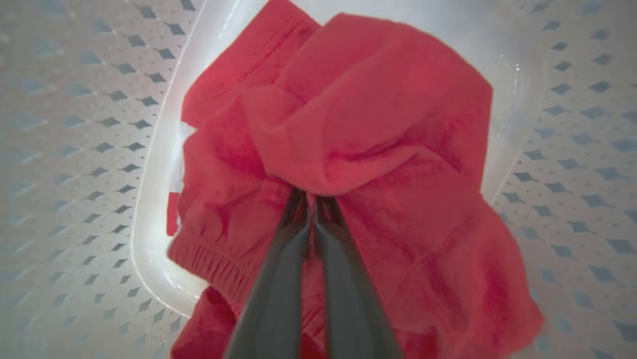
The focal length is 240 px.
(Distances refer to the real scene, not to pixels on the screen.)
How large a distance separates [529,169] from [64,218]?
0.229 m

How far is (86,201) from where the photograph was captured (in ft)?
0.396

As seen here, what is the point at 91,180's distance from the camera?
120mm

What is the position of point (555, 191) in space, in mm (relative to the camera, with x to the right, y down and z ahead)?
(105, 9, 105)

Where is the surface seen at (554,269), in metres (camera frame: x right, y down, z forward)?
(0.099, 0.041, 0.097)

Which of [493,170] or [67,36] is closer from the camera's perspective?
[67,36]

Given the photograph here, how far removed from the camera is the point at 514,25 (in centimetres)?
12.0

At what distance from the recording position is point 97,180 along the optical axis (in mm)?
123

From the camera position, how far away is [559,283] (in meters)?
0.094

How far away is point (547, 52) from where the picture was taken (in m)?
0.111

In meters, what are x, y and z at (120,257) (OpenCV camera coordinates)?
(-0.124, 0.053, 0.147)

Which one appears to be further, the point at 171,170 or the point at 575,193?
the point at 171,170

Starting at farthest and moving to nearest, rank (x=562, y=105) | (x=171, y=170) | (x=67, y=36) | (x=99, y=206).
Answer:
(x=171, y=170)
(x=99, y=206)
(x=562, y=105)
(x=67, y=36)

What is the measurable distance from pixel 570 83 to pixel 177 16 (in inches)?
7.41

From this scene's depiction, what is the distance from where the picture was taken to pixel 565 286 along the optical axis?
3.63 inches

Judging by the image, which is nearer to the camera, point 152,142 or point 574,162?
point 574,162

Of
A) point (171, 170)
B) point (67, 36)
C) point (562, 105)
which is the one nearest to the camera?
point (67, 36)

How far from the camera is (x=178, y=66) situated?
13.5 centimetres

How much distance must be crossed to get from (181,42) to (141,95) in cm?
3.6

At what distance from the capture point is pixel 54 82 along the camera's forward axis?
0.087 metres

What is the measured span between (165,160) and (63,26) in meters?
0.087

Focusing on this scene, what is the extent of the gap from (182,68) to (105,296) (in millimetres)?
139

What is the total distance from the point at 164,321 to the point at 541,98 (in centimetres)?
24.8
